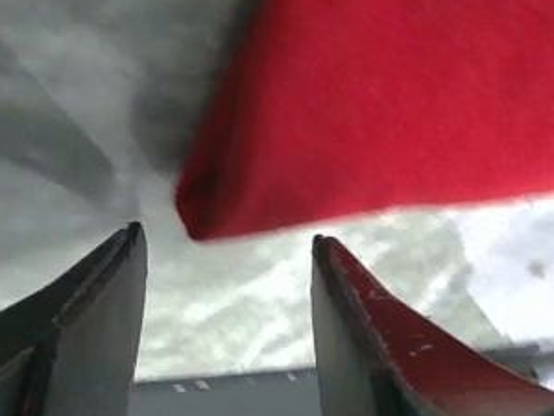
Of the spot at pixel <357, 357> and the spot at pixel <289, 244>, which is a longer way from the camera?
the spot at pixel <289, 244>
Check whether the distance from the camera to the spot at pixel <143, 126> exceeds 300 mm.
no
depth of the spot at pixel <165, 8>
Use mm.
approx. 116 mm
